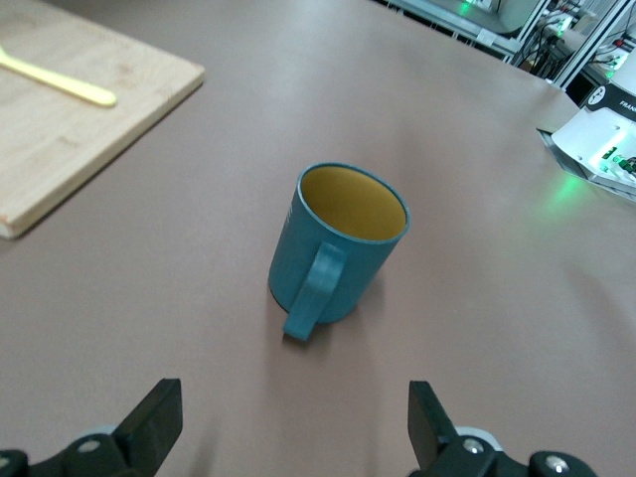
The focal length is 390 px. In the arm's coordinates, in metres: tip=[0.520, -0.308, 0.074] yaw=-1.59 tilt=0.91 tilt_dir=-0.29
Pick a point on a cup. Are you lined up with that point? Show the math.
Cup: pixel (338, 248)
Going straight down, the gripper lands at: (259, 446)
Offset right in the picture ≈ 0.023 m
Offset up in the picture ≈ 0.089 m
Picture right, in the arm's axes = (cos(yaw), sin(yaw)) = (cos(-1.59), sin(-1.59)) = (-0.019, -1.000)
Picture up, in the arm's axes = (-sin(yaw), cos(yaw)) = (1.000, -0.019)
Move = offset right * picture right + offset up * picture up = 0.023 * (-0.019, -1.000) + 0.089 * (1.000, -0.019) = (0.089, -0.025) m
Goal = tip + move = (0.520, -0.308) + (0.089, -0.025) = (0.609, -0.333) m
Length of the move = sqrt(0.089^2 + (-0.025)^2) = 0.092 m
Lined up (within 0.02 m)? 0.092 >= 0.02, so no
